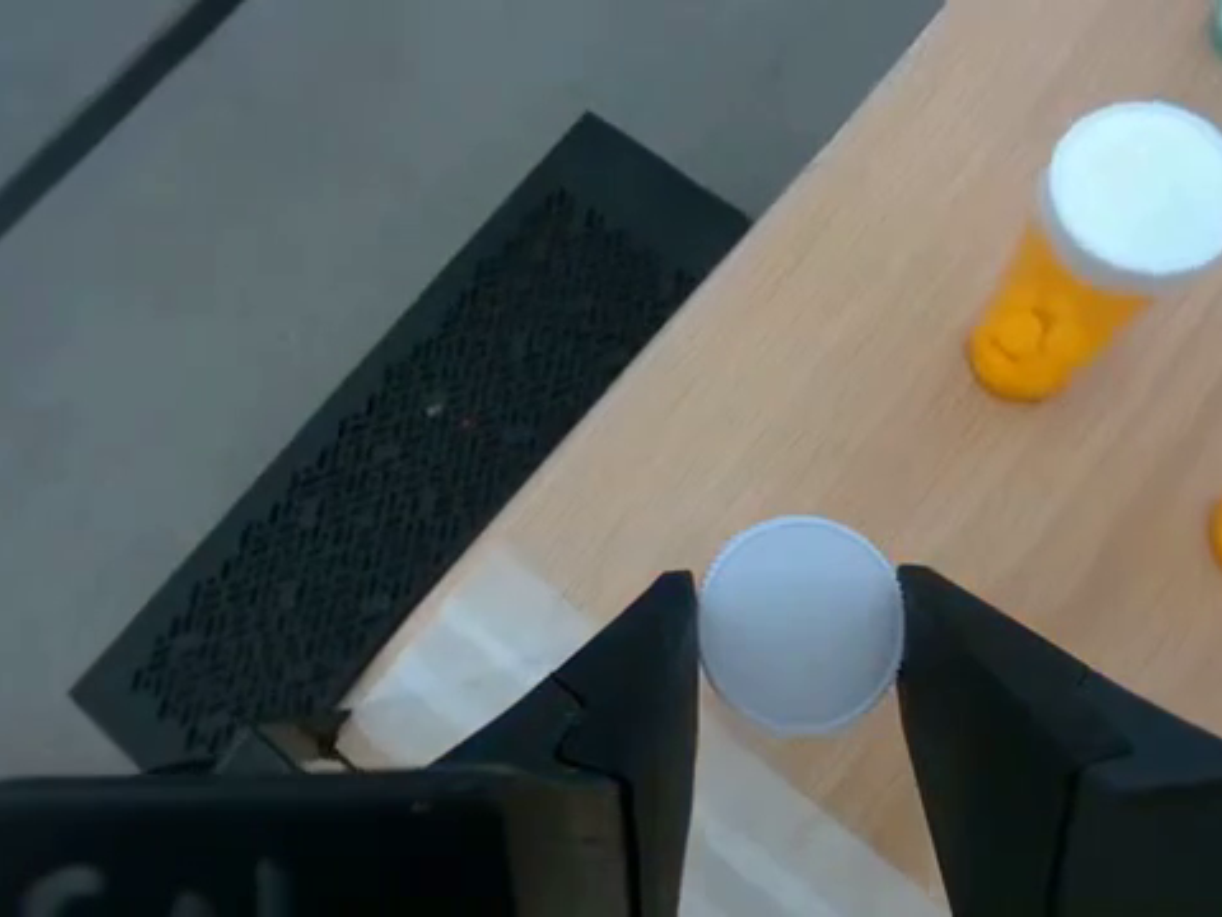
The distance from the camera to the white cap at column 798, row 594 comes out to 10.2 centimetres.
The small orange bottle at column 1144, row 187 has a width of 2.3 centimetres.
In the real scene, the small orange bottle at column 1144, row 187 and the white cap at column 798, row 594 are separated by 7.1 centimetres, point to point.
The small orange bottle at column 1144, row 187 sits 10.9 centimetres from the camera.
